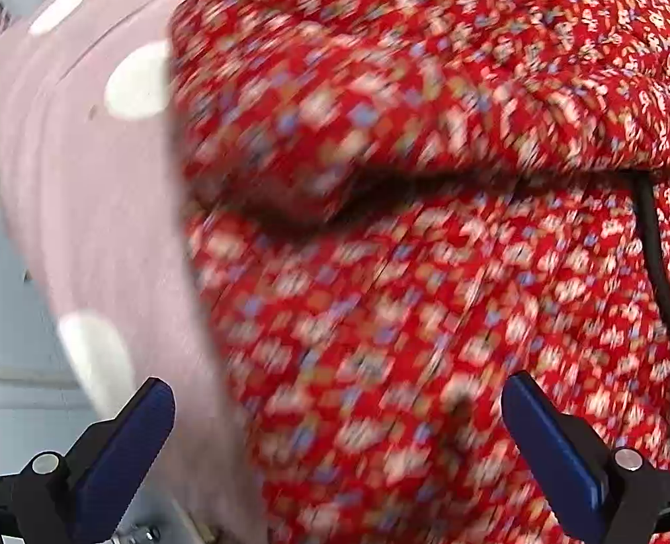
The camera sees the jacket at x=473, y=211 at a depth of 17.7 centimeters.
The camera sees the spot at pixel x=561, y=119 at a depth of 15.9 centimeters.
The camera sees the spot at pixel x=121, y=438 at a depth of 7.8 centimeters.
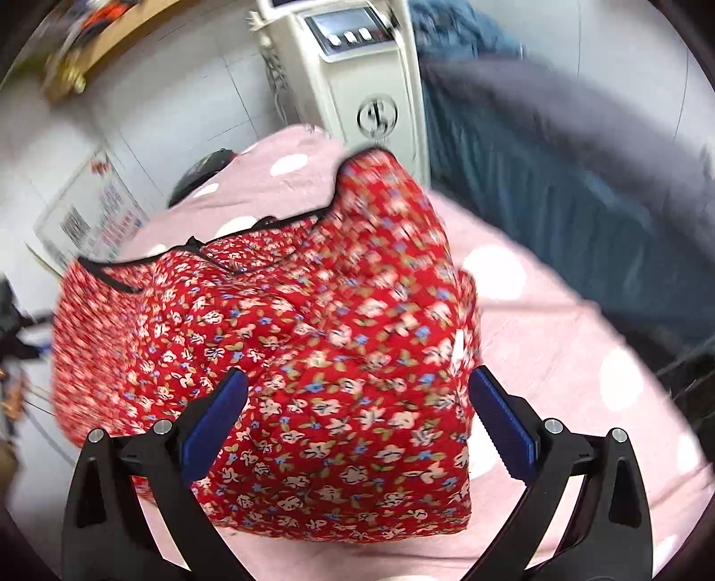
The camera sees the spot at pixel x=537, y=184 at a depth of 77.4 centimeters.
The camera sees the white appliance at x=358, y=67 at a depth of 57.8 centimeters.
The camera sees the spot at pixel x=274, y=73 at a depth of 67.7 centimeters.
